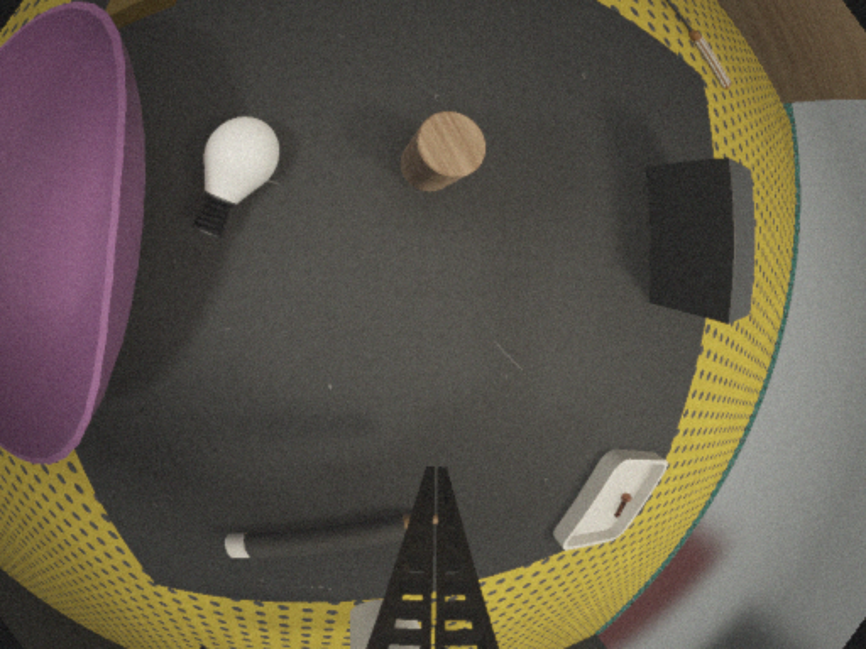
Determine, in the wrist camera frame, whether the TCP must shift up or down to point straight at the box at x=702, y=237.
up
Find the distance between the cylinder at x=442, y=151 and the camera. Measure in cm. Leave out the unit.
9.7
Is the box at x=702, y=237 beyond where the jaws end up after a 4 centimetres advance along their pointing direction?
yes
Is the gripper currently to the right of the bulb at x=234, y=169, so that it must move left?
yes
